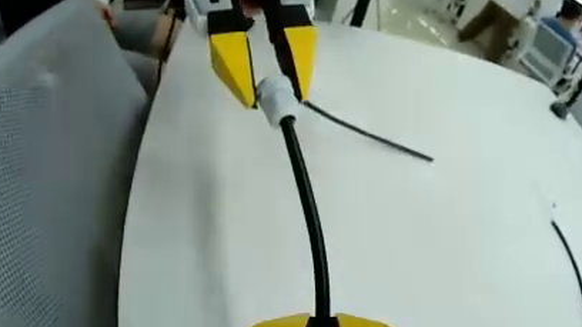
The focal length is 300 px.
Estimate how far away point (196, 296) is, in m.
0.212
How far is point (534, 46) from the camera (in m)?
2.188
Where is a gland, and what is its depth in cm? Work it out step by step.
Pixel: (274, 102)
Endpoints: (260, 108), (292, 92)
Size in pixels = sqrt((292 - 260)**2 + (108 - 92)**2) = 36 px
True size ~ 2.0 cm
Distance from the camera = focal length * true size / size in pixels = 300 * 2.0 / 36 = 16.7 cm
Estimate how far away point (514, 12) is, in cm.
257.4
